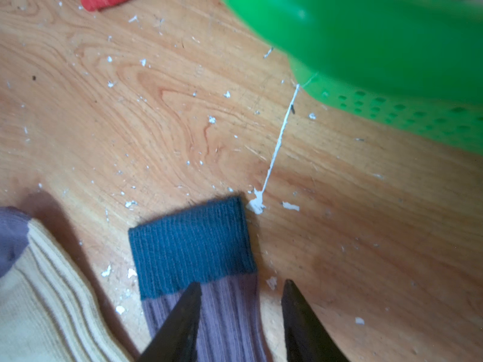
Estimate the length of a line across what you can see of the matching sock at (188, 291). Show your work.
Real size ≈ 7.1 cm
Edge pixels: (142, 300), (256, 278)
Size in pixels = √((256 - 142)² + (300 - 278)²) = 116 px
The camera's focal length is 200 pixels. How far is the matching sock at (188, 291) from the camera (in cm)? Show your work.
Distance from the camera = focal length · real size / size in pixels = 200 · 7.1 / 116 = 12.2 cm
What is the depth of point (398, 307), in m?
0.109
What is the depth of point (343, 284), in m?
0.114
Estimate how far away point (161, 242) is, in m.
0.124
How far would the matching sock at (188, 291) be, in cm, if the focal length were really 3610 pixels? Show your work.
Distance from the camera = focal length · real size / size in pixels = 3610 · 7.1 / 116 = 221.0 cm
